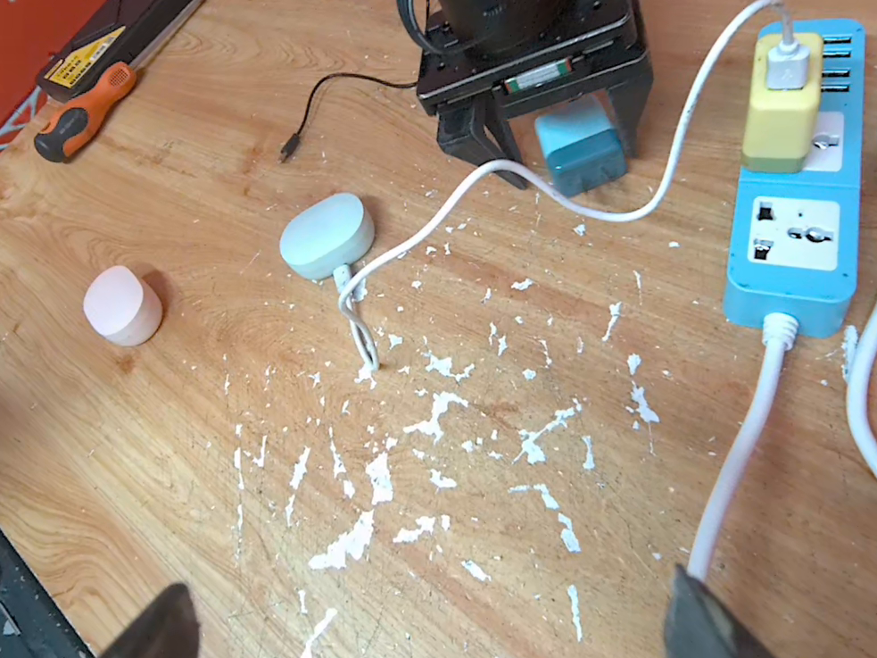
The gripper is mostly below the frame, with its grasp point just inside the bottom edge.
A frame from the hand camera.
How much left-right adjustment before the fingers are lined up with the blue power strip (mm)? Roughly is fine. Don't use digits. -> One hundred sixty-two millimetres right
Identify whether the yellow adapter is left or right of the gripper in the image. -> Right
The yellow adapter — depth (mm)? Roughly is fine. Don't use digits. -> Two hundred fifty-three millimetres
Vertical misalignment, gripper frame, to the yellow adapter: how much and which way (mm)? Roughly is fine. Don't use digits. -> Thirty-two millimetres up
Along the approach vector, what's the offset from the TCP to the blue power strip (mm)? Roughly is fine. Don't use digits. -> One hundred ninety-four millimetres
